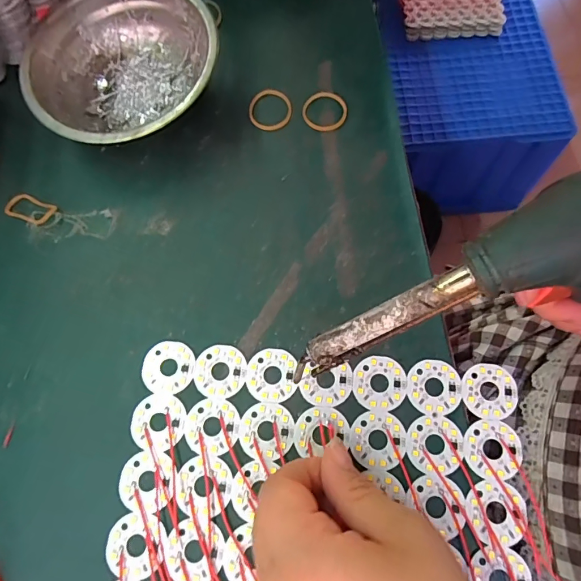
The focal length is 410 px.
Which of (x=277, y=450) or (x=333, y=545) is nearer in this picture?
(x=333, y=545)

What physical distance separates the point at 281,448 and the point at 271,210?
0.149m

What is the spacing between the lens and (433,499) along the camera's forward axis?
20.9cm

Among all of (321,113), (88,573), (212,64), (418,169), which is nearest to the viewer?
(88,573)

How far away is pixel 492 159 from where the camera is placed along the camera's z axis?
2.916ft

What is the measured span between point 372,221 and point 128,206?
16.4cm

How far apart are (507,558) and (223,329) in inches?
7.56

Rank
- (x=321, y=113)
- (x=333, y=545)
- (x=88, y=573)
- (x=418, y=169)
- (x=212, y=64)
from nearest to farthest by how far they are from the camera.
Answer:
(x=333, y=545) → (x=88, y=573) → (x=212, y=64) → (x=321, y=113) → (x=418, y=169)

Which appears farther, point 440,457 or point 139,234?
point 139,234

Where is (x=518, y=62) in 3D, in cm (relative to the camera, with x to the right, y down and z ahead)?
(50.5, -50.6, 88.9)

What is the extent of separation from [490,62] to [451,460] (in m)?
0.978

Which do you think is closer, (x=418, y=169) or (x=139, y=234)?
(x=139, y=234)

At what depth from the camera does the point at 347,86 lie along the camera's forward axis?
1.000 ft

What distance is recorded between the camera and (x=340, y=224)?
0.872ft

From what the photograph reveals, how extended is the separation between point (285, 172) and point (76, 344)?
17.3 centimetres

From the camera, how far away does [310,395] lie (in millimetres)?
232

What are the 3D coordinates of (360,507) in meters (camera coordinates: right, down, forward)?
(0.031, 0.095, 0.175)

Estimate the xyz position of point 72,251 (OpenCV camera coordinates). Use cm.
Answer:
(-14.2, -2.5, 27.6)

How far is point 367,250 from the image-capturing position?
10.14 inches

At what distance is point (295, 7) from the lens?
1.108 ft

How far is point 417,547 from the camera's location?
0.152 meters

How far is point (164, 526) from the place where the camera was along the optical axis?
21.6cm

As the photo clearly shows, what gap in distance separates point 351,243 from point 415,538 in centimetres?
16.5
